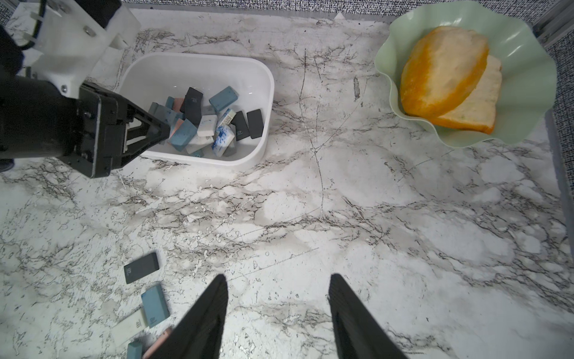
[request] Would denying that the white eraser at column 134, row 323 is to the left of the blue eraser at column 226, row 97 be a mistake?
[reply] yes
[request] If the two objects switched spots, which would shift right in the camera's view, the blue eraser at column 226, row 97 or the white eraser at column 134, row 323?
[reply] the white eraser
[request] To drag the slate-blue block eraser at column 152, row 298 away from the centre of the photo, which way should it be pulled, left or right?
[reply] left
